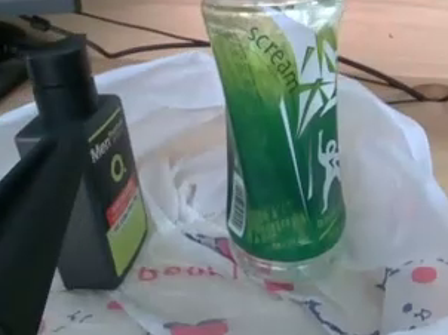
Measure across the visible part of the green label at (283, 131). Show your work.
Real span ≈ 5.6 cm
Edges: (227, 136), (336, 127)
Apparent span = √((336 − 227)² + (136 − 127)²) = 109 px
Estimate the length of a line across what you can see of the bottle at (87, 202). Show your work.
Real span ≈ 14.0 cm
Edges: (49, 45), (109, 288)
Apparent span = √((109 − 49)² + (288 − 45)²) = 250 px
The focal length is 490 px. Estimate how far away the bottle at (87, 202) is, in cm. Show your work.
Depth = focal length × real span / apparent span = 490 × 14.0 / 250 = 27.4 cm
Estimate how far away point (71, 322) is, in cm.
26.7
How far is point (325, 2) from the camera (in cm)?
20.9
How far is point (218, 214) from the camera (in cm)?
31.7
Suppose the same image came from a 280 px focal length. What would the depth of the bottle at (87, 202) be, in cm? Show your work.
Depth = focal length × real span / apparent span = 280 × 14.0 / 250 = 15.7 cm
